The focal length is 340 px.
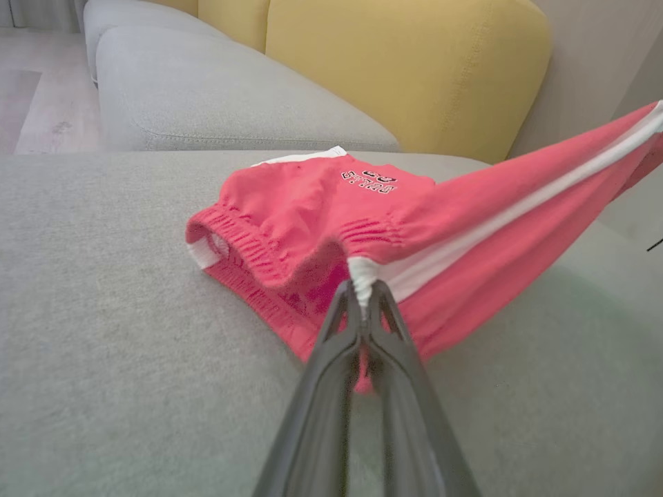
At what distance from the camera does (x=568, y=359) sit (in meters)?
0.23

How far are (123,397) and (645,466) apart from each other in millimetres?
302

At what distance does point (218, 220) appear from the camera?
0.647 ft

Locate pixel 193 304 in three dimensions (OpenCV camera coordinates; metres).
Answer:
(-0.078, 0.032, 0.197)

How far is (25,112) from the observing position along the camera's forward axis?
4.340 ft

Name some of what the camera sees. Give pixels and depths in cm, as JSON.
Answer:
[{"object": "yellow backrest", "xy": [403, 68], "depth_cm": 80.6}, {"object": "shorts", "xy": [313, 186], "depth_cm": 26.9}]

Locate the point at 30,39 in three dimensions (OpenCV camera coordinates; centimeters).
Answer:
(-193.7, -134.9, 227.2)

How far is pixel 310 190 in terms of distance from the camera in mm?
257

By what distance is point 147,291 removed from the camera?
198 millimetres

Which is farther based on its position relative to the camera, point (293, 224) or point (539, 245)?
point (293, 224)

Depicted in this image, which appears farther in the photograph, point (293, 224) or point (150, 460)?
point (293, 224)

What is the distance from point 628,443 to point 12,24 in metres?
3.85

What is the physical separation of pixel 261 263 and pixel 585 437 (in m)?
0.22

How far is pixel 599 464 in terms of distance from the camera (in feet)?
0.58

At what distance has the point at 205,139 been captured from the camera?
0.55 meters

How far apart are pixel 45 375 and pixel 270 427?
0.10 m

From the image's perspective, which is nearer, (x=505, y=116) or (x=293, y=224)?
(x=293, y=224)

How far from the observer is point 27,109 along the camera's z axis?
134.8cm
